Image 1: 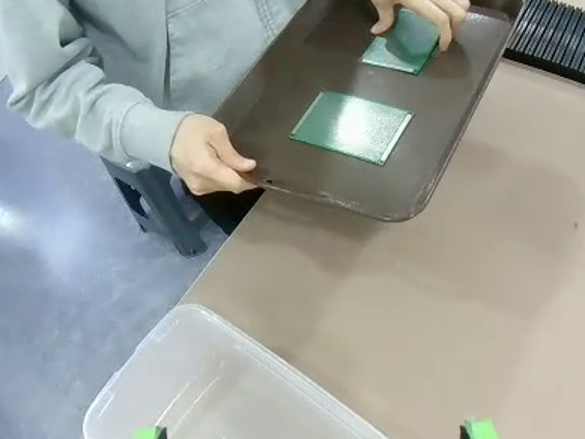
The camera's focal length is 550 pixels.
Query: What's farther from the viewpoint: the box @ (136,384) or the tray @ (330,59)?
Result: The tray
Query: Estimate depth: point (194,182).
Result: 57 centimeters
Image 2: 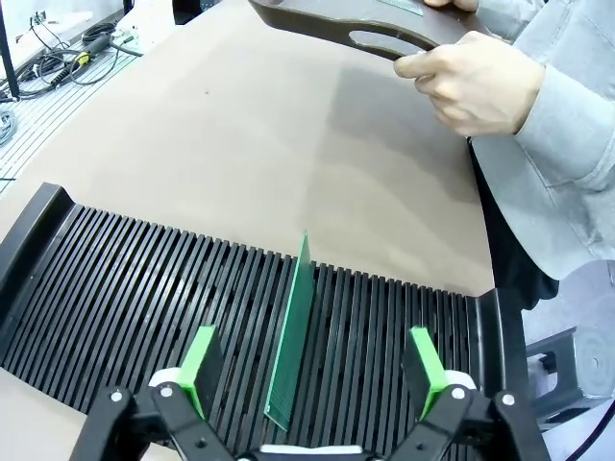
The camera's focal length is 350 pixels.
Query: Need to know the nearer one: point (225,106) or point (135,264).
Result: Point (135,264)
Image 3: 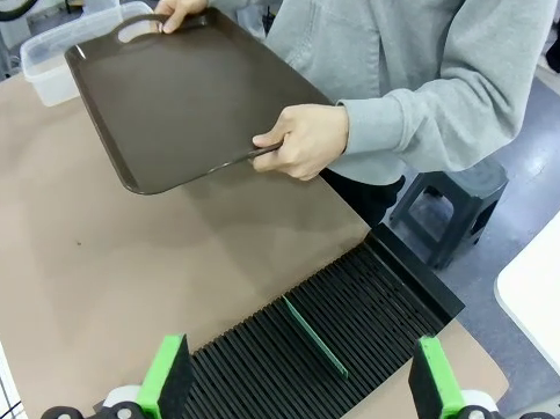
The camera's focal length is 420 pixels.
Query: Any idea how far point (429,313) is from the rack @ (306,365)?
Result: 19 centimeters
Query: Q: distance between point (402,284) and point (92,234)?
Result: 49 centimeters
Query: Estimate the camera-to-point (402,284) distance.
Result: 58 centimeters
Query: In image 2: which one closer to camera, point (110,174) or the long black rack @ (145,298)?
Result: The long black rack @ (145,298)
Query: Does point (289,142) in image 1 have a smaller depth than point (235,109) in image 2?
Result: Nope
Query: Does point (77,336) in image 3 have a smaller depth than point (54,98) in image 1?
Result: Yep
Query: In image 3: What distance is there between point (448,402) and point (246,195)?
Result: 60 centimeters
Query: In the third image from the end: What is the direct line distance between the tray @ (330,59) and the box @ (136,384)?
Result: 46 centimeters
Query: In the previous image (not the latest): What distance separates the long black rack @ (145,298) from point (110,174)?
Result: 19 centimeters
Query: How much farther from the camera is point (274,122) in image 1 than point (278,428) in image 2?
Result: 43 centimeters
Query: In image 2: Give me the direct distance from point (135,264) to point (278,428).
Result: 17 centimeters
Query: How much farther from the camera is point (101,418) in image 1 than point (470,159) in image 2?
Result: 8 centimeters
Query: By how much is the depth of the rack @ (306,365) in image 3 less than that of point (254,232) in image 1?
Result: 25 centimeters
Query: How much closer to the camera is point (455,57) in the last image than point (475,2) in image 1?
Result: 16 centimeters
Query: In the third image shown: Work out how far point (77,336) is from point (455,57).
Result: 64 centimeters
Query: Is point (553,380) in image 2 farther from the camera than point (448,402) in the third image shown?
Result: Yep
